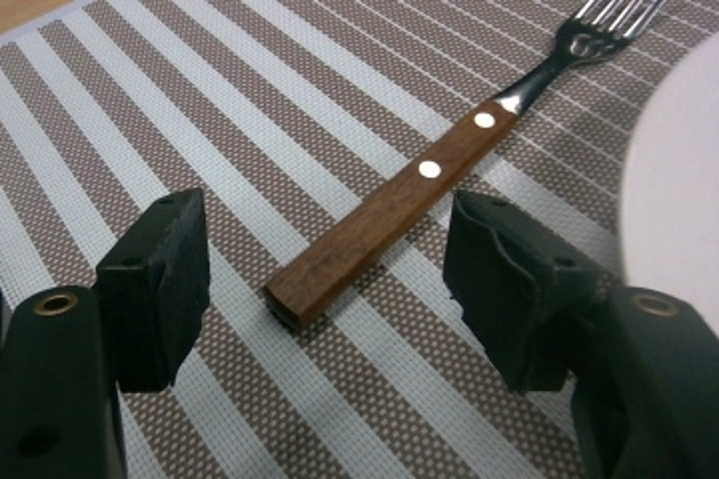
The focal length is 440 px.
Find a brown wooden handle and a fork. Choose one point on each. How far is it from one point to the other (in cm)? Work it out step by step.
Brown wooden handle: at (306, 284), depth ≈ 11.5 cm
Fork: at (594, 34), depth ≈ 16.6 cm
Difference in the image plane ≈ 14.4 cm
Depth difference = 16.6 − 11.5 = 5.1 cm
Total distance = √(difference in the image plane² + depth difference²) = √(14.4² + 5.1²) = 15.3 cm
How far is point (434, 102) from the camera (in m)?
0.156
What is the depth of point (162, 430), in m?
0.109
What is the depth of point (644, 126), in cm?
10.1
